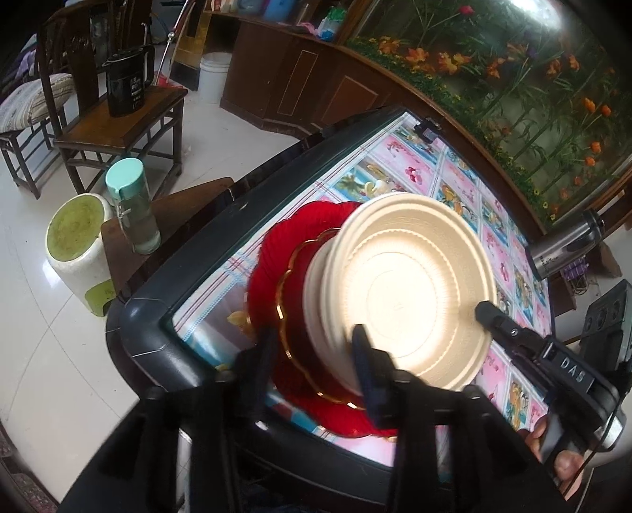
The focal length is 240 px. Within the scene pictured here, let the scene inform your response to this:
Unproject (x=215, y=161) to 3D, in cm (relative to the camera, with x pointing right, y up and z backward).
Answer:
(-54.1, 58.5, -117.7)

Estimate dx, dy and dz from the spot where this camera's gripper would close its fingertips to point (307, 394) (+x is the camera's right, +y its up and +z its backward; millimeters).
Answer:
(-3, -50, -16)

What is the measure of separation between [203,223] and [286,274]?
4.07 inches

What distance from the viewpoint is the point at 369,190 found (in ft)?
1.048

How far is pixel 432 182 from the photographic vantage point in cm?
42.0

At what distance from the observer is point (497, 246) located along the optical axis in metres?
0.440

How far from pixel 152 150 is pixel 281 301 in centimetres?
134.0

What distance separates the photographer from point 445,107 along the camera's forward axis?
0.972 m

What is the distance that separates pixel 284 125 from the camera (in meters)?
1.427

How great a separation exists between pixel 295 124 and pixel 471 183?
129.9cm

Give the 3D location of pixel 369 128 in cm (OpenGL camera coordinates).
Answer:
(11.1, 27.7, -41.8)

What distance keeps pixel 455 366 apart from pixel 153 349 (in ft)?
0.741

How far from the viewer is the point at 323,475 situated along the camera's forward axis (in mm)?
146

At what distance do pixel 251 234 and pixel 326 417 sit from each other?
165mm

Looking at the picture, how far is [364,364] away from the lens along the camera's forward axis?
0.092 metres

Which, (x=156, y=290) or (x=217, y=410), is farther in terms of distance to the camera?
(x=156, y=290)

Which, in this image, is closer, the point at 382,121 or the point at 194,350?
the point at 194,350

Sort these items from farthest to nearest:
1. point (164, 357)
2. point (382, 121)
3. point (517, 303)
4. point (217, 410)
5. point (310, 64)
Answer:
point (310, 64)
point (382, 121)
point (517, 303)
point (164, 357)
point (217, 410)

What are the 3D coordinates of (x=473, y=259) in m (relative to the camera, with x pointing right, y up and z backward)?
(0.131, 0.007, -0.167)

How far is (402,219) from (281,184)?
0.149m

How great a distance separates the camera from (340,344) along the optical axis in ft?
0.400

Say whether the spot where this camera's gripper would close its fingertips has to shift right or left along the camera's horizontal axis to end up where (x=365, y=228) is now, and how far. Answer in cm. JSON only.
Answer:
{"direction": "right", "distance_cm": 3.2}

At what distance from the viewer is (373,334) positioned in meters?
0.173

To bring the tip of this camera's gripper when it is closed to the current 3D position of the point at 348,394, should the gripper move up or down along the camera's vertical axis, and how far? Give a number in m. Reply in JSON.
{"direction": "down", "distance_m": 0.055}

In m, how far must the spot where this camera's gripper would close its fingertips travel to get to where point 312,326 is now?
0.009

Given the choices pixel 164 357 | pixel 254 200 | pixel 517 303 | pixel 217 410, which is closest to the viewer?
pixel 217 410
